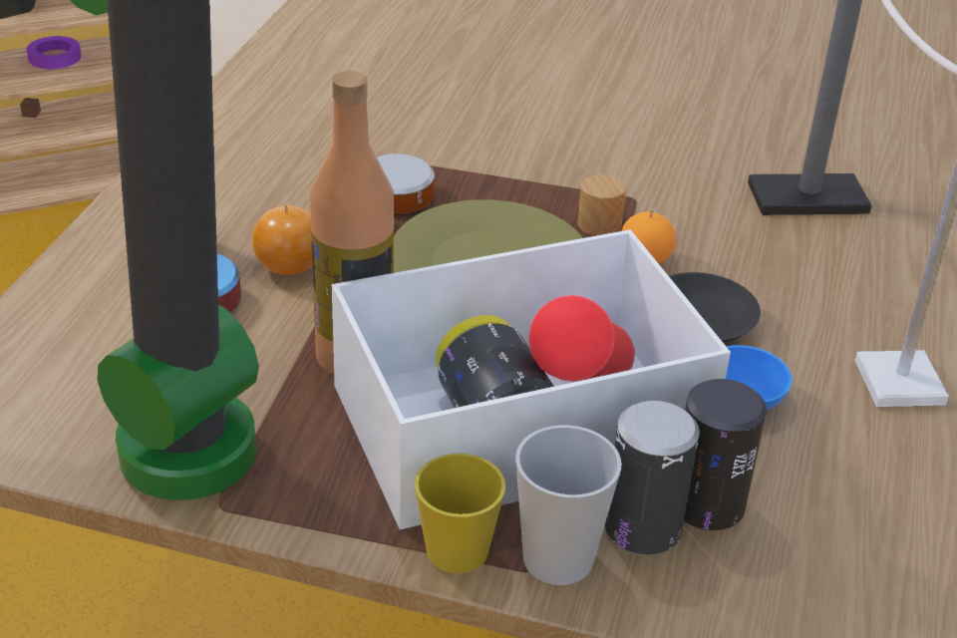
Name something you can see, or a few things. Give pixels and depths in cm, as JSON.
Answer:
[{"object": "can", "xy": [723, 452], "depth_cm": 115.1}, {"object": "cylinder", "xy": [601, 204], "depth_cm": 154.0}]

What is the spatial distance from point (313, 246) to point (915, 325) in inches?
22.54

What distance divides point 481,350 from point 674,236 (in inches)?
13.56

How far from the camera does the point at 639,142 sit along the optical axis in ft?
5.712

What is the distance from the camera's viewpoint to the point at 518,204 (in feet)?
5.192

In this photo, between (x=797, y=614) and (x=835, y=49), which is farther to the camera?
(x=835, y=49)

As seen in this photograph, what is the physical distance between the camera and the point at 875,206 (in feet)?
5.386

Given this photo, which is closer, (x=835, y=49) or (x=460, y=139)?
(x=835, y=49)

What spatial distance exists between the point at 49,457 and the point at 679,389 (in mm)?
562

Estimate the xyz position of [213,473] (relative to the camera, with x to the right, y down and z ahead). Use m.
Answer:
(-0.227, 0.132, 1.201)

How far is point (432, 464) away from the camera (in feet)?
3.777

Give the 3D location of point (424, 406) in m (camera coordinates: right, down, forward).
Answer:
(-0.051, 0.082, 1.320)

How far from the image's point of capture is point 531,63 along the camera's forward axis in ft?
6.232

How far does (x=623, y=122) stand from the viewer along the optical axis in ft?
5.839

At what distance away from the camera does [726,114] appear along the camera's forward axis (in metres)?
1.807

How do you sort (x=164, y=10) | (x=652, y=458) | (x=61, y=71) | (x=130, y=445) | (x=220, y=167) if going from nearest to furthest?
(x=164, y=10), (x=652, y=458), (x=130, y=445), (x=220, y=167), (x=61, y=71)

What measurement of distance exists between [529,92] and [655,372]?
73.0 centimetres

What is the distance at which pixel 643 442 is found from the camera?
3.662 feet
